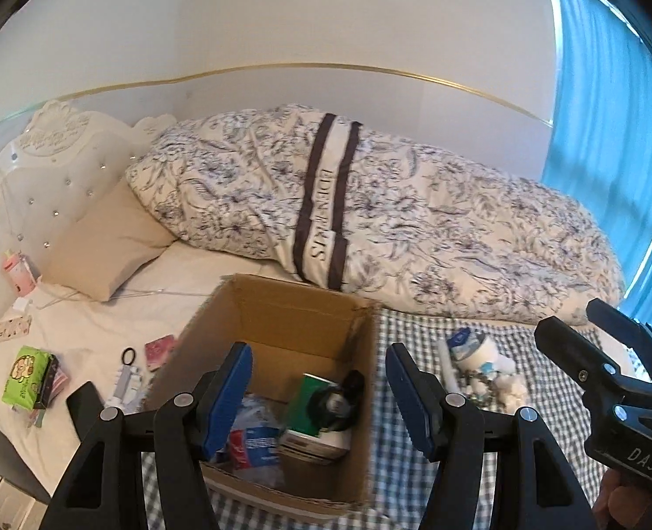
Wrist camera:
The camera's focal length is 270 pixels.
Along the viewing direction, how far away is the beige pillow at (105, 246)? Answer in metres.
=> The depth is 0.534 metres.
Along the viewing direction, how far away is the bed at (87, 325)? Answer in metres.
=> The depth is 0.417 metres.
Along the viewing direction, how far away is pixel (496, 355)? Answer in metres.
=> The depth is 0.407 metres.
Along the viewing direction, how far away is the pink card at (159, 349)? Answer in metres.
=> The depth is 0.407 metres.
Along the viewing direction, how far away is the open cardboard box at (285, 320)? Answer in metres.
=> The depth is 0.410 metres.
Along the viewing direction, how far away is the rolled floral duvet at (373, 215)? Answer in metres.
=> The depth is 0.712 metres.
